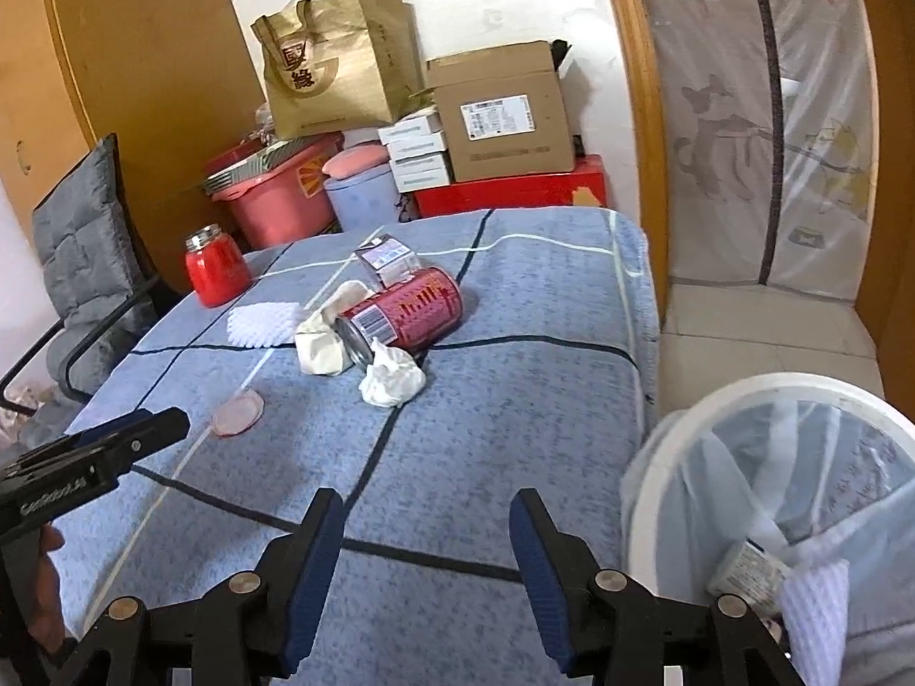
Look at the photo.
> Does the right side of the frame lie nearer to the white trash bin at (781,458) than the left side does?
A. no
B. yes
B
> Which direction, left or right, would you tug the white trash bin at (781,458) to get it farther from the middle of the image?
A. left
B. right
B
